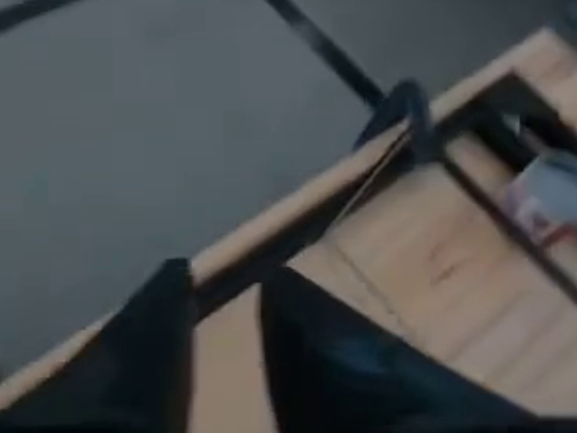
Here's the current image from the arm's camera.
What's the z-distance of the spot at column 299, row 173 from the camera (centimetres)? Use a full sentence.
Relative to the camera, the spot at column 299, row 173 sits at a depth of 160.8 cm.

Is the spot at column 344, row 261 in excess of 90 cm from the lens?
no

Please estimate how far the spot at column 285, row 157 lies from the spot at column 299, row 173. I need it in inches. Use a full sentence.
The segment joining the spot at column 285, row 157 and the spot at column 299, row 173 has a length of 2.1 in.

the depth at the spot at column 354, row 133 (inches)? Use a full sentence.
From where the picture was taken, the spot at column 354, row 133 is about 67.8 in away.

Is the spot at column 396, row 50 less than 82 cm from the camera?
no

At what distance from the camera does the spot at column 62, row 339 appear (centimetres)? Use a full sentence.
The spot at column 62, row 339 lies at roughly 124.1 cm from the camera.

